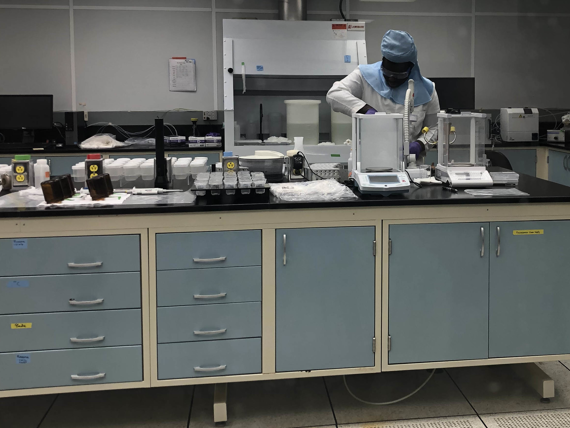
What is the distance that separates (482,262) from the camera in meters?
2.41

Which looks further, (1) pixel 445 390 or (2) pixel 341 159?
(2) pixel 341 159

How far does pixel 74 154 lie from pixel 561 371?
392 centimetres

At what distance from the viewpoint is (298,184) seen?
8.63ft

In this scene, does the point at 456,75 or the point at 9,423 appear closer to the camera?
the point at 9,423

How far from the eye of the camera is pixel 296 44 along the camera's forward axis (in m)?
4.90

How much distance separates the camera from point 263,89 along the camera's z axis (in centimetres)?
494

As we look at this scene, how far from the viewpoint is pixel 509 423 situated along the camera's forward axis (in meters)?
2.34

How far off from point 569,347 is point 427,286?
682 millimetres

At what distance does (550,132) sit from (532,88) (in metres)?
0.81

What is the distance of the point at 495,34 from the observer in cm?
576

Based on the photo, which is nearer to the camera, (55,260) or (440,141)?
(55,260)

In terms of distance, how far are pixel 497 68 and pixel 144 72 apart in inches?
136

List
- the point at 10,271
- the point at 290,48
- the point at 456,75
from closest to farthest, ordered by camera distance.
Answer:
the point at 10,271, the point at 290,48, the point at 456,75

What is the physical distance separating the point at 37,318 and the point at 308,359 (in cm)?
107

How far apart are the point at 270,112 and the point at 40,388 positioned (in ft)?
11.2

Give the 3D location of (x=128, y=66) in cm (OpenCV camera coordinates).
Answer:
(-145, -137, 540)

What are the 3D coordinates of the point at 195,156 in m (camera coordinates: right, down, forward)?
(-0.79, -0.50, 5.11)

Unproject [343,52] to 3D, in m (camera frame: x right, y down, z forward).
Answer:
(0.49, -1.36, 4.94)

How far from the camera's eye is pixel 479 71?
579 centimetres

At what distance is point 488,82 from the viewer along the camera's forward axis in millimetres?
5812

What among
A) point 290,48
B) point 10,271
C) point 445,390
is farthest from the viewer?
point 290,48

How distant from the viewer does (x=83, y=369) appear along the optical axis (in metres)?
2.26
